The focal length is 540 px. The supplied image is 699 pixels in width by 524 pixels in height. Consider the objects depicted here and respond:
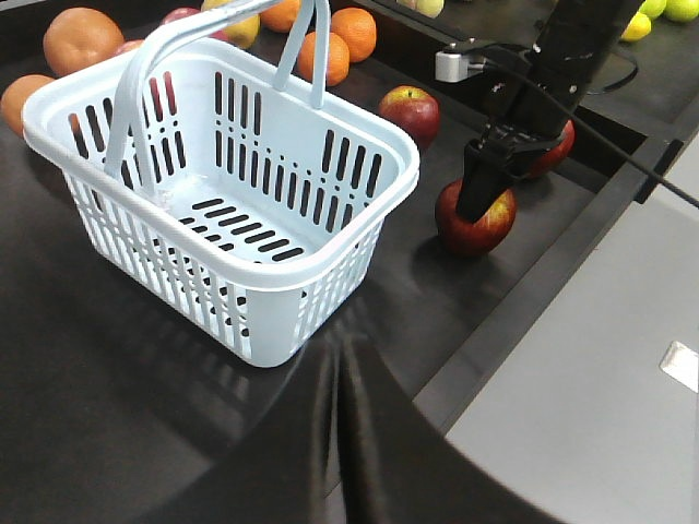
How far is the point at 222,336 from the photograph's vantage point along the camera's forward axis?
0.416 m

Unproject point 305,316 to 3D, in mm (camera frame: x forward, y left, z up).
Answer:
(397, 25, -56)

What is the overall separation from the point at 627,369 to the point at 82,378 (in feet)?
4.005

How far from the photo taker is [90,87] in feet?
1.424

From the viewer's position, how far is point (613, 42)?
1.345 ft

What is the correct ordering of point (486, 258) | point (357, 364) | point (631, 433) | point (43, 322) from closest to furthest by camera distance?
point (357, 364)
point (43, 322)
point (486, 258)
point (631, 433)

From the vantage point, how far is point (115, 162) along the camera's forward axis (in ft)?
1.171

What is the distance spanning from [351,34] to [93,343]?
53.3cm

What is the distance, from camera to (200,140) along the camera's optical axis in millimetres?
557

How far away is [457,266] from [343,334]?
0.146 metres

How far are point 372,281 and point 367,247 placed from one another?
0.085 meters

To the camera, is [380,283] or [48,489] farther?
[380,283]

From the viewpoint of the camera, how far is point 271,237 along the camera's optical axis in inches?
21.43

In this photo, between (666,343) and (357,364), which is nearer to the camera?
(357,364)

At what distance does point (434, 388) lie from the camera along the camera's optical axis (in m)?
0.374

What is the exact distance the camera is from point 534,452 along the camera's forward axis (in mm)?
1057

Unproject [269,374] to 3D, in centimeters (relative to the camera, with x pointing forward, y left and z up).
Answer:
(43.9, 5.7, -10.9)

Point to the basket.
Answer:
(346,226)
